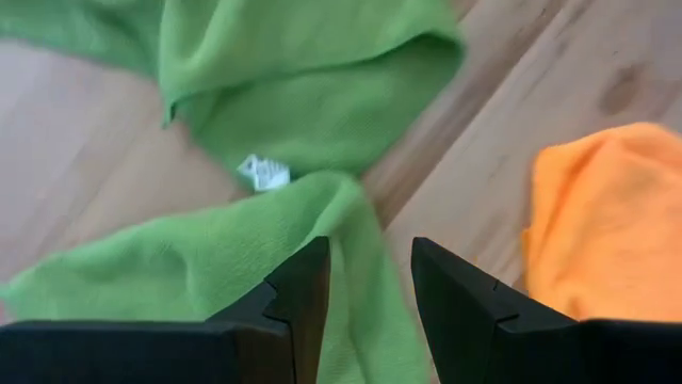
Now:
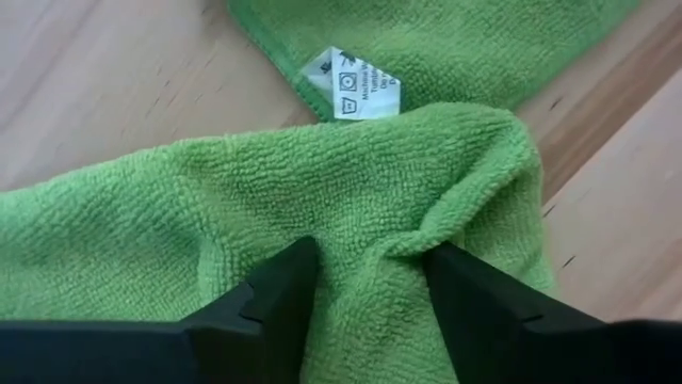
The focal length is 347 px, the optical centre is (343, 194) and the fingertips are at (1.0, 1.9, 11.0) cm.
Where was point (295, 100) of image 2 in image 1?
[235, 182]
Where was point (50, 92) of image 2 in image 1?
[108, 189]
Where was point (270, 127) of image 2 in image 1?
[222, 197]
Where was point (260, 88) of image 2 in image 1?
[216, 178]
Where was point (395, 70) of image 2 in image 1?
[288, 160]
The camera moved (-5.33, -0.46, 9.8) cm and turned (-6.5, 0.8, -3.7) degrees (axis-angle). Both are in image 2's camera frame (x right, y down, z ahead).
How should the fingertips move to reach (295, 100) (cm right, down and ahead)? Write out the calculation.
In image 1: (235, 182)
Lens distortion: small
With the camera's turn undone = (235, 182) rotated by (6.5, -0.8, 3.7) degrees = (231, 135)
Parallax in x = 231 - 295 = -64 px
Pixels from centre = 231 - 343 = -112 px
Depth = (focal length * move right - pixels from centre * move ahead) / parallax = (347 * (-5.33) - (-112) * 9.8) / (-64) = (-1849.51 - (-1097.6)) / (-64) = -751.91 / (-64) = 11.7 cm
Right of the camera = (x - centre x) * depth / focal length = (295 - 343) * 11.7 / 347 = -1.6 cm
Down from the camera = (y - centre y) * depth / focal length = (100 - 194) * 11.7 / 347 = -3.2 cm
Offset = (right, down, depth) - fingertips = (-1.6, -3.2, 11.7) - (1.0, 1.9, 11.0) = (-2.6, -5.1, 0.7) cm
Would closing now pinch that exact spot? no
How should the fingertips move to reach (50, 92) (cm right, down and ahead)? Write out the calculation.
In image 1: (108, 189)
Lens distortion: small
With the camera's turn undone = (108, 189) rotated by (6.5, -0.8, 3.7) degrees = (100, 133)
Parallax in x = 100 - 50 = 50 px
Pixels from centre = 100 - 343 = -243 px
Depth = (focal length * move right - pixels from centre * move ahead) / parallax = (347 * (-5.33) - (-243) * 9.8) / 50 = (-1849.51 - (-2381.4)) / 50 = 531.89 / 50 = 10.6 cm
Right of the camera ~ -9.1 cm
Down from the camera ~ -3.2 cm
Offset = (right, down, depth) - fingertips = (-9.1, -3.2, 10.6) - (1.0, 1.9, 11.0) = (-10.1, -5.1, -0.4) cm
Would closing now pinch that exact spot? no
